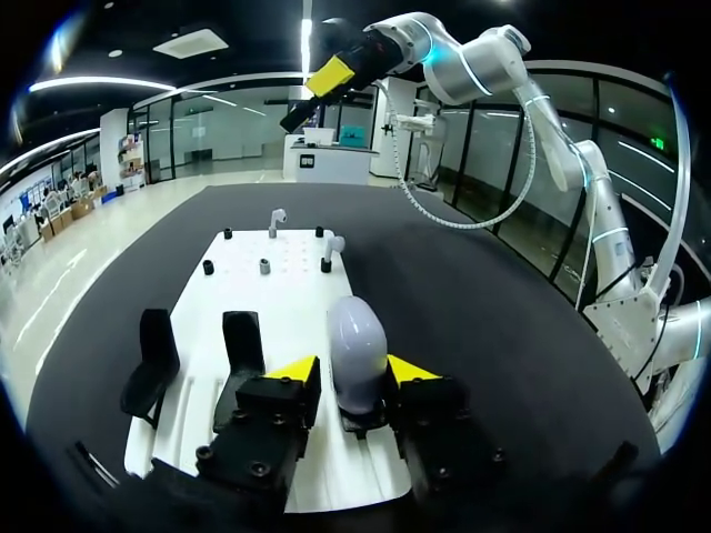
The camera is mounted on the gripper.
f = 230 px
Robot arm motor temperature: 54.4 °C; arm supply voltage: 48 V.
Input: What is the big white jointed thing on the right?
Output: A robot arm
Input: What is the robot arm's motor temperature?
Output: The robot arm's motor temperature is 54.4 °C.
Input: Tell which is farther away: point <426, 242> or the white board seen at <291, 299>. Answer in a sentence.
Output: For point <426, 242> versus the white board seen at <291, 299>, the deeper object is point <426, 242>.
Input: Is it point <461, 219> or the spot seen at <357, 339> that's closer to the camera? Answer in a sentence.
Output: Weighing point <461, 219> against the spot seen at <357, 339> for camera distance, the nearer is the spot seen at <357, 339>.
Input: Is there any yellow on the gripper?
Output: Yes, the gripper has yellow parts on its fingers.
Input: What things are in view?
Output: A robot arm, a black gripper with yellow parts, a white board with pegs, black holders, a smooth pale rounded object, a dark table, and glass walls.
Input: What distance separates point <426, 242> from point <268, 117>? Answer in a sentence.
Output: Measured in 3D, the distance from point <426, 242> to point <268, 117> is 4.895m.
